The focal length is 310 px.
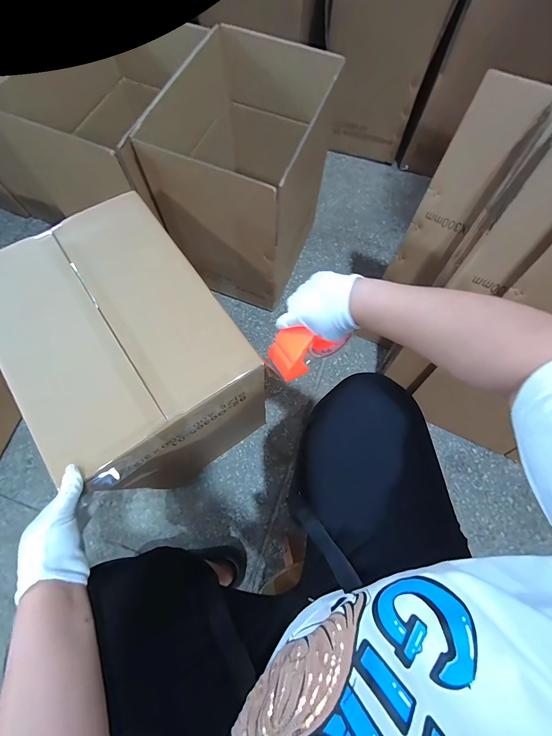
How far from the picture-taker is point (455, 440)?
0.85m

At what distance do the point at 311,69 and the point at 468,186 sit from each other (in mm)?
441

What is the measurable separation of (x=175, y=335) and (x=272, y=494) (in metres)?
0.53

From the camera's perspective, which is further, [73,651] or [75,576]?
[75,576]

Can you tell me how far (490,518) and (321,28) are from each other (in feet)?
4.66

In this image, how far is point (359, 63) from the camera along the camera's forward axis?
36.67 inches

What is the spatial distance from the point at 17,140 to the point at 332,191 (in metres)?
0.91

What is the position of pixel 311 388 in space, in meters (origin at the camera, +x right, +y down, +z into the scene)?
(0.102, 0.060, 0.897)

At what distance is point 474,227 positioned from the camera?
23.73 inches

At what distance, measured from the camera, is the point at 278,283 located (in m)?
0.84

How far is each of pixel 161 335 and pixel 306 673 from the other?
15.81 inches

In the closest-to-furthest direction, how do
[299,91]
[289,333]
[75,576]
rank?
[75,576] → [289,333] → [299,91]

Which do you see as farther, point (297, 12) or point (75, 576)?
point (297, 12)

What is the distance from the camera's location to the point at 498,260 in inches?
22.10

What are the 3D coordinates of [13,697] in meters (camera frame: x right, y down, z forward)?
(-0.215, 0.270, 0.255)

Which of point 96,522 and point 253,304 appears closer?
point 96,522

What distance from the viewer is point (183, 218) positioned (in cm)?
73.8

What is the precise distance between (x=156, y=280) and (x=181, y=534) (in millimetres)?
620

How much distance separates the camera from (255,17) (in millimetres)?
797

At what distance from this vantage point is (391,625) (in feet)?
0.69

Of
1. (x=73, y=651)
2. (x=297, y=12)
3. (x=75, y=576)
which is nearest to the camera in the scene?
(x=73, y=651)

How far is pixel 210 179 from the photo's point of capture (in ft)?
2.09

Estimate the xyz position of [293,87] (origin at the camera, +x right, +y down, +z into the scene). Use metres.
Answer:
(0.040, -0.654, 0.724)
